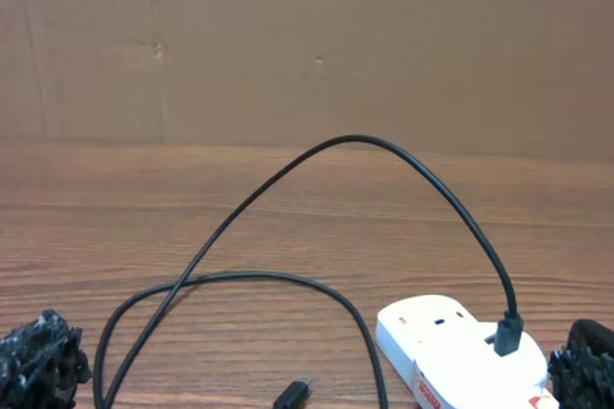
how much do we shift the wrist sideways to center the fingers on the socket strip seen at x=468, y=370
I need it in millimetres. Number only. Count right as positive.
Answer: 72
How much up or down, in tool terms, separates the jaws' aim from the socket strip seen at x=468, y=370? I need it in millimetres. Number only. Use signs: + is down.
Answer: 131
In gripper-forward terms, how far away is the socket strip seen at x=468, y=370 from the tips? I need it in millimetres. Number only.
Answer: 114
